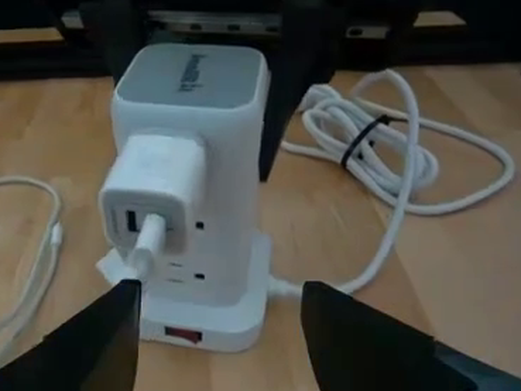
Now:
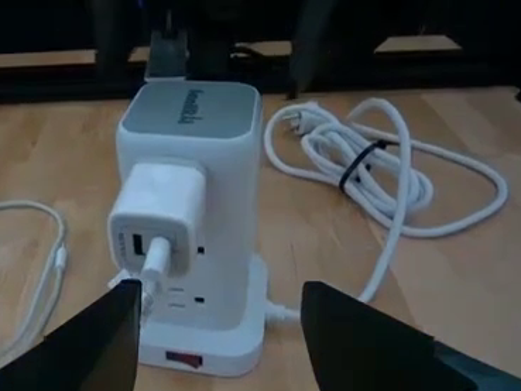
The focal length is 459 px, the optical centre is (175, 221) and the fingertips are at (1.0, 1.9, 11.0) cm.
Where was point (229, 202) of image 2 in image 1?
[229, 171]
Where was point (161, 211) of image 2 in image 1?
[156, 186]
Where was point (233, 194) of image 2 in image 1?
[234, 167]
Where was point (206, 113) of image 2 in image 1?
[208, 80]
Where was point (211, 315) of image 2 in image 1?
[210, 291]
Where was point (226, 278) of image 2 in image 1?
[226, 255]
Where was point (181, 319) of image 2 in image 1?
[180, 295]
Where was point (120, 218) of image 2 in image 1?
[112, 193]
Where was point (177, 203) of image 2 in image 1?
[173, 178]
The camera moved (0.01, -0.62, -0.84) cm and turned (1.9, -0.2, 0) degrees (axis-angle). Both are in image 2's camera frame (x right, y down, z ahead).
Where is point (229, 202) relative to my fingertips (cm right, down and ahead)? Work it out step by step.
Match in image 1: (229, 171)
Lens distortion: small
Without the rotation = (229, 171) rotated by (-1.9, 0.2, 0) degrees = (230, 186)
Shift in y = 186 − 202 = -16 px
Pixels from centre = 186 − 221 = -35 px
Depth = (focal length × move down − pixels from centre × move ahead) / shift = (459 × (-0.62) − (-35) × (-0.84)) / (-16) = (-284.58 − 29.4) / (-16) = -313.98 / (-16) = 19.6 cm
Right of the camera = (x − centre x) × depth / focal length = (229 − 175) × 19.6 / 459 = 2.3 cm
Down from the camera = (y − centre y) × depth / focal length = (202 − 221) × 19.6 / 459 = -0.8 cm
Offset = (right, down, depth) − fingertips = (2.3, -0.8, 19.6) − (1.0, 1.9, 11.0) = (1.3, -2.7, 8.6) cm
If I closed now, would that point be between the fingertips? no
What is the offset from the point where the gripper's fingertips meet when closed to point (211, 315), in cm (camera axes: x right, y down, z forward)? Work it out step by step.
Match in image 1: (210, 291)
Lens distortion: small
Without the rotation = (210, 291) rotated by (-1.9, 0.2, 0) degrees = (212, 307)
Shift in y = 307 − 315 = -8 px, too small to triangulate
Estimated depth ≈ 24.0 cm
Right of the camera = (x − centre x) × depth / focal length = (211 − 175) × 24.0 / 459 = 1.9 cm
Down from the camera = (y − centre y) × depth / focal length = (315 − 221) × 24.0 / 459 = 4.9 cm
Offset = (right, down, depth) − fingertips = (1.9, 4.9, 24.0) − (1.0, 1.9, 11.0) = (0.9, 3.0, 13.0) cm
If I closed now, would that point be between the fingertips? no
